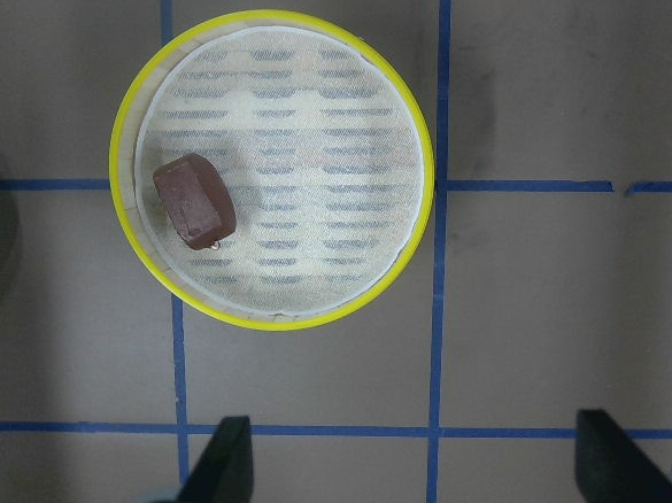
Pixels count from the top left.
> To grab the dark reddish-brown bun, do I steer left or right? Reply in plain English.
Horizontally, the dark reddish-brown bun is offset from the gripper to the left.
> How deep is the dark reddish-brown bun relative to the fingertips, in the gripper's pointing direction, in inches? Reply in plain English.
Counting only the direction the gripper points, the dark reddish-brown bun is ahead of the jaw tips by 8.0 inches.
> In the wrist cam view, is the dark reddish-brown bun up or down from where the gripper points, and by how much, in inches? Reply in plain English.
The vertical component of the dark reddish-brown bun's offset from the gripper axis, in the wrist image, is 2.3 inches up.
